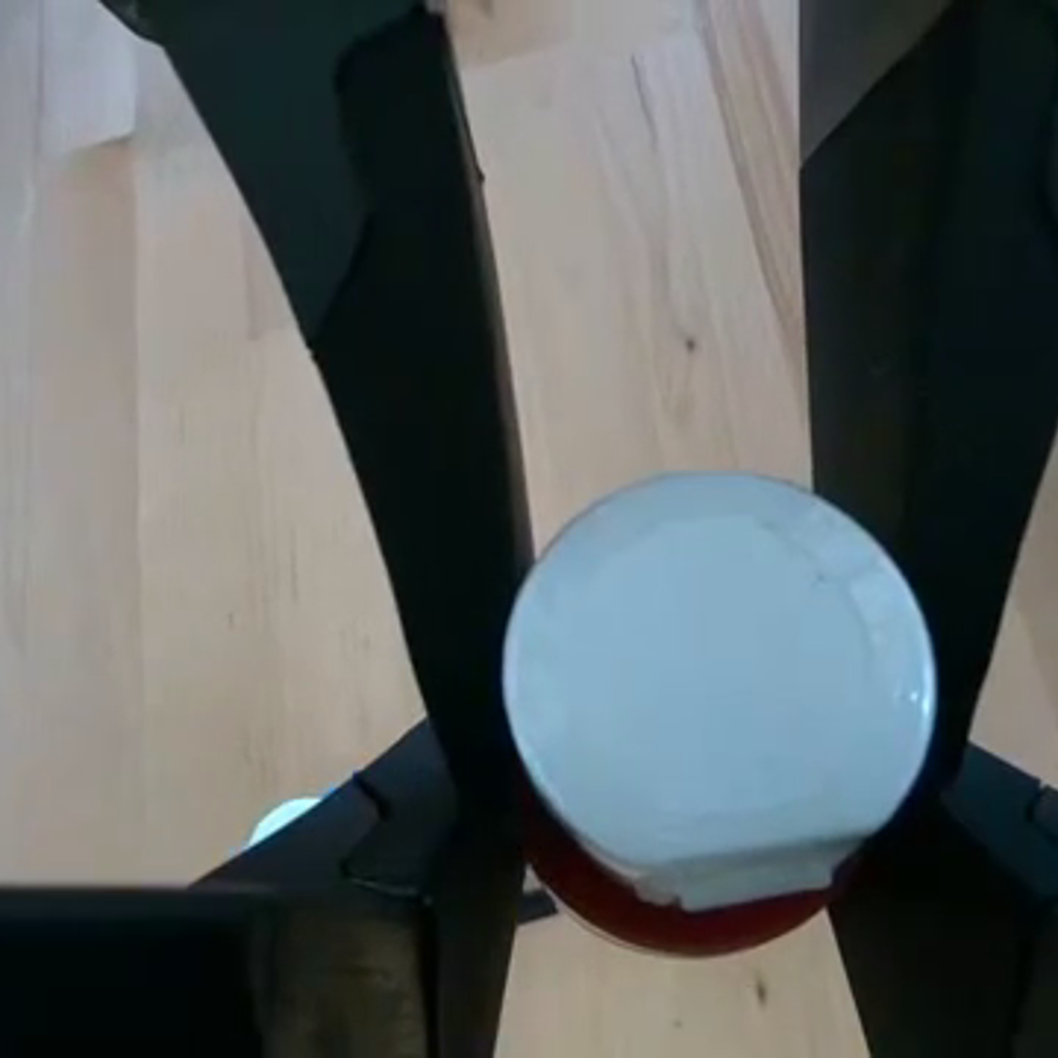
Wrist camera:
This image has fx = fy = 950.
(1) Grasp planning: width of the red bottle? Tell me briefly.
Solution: Just about 0.027 m.
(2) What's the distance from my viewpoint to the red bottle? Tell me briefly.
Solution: Roughly 0.060 m.
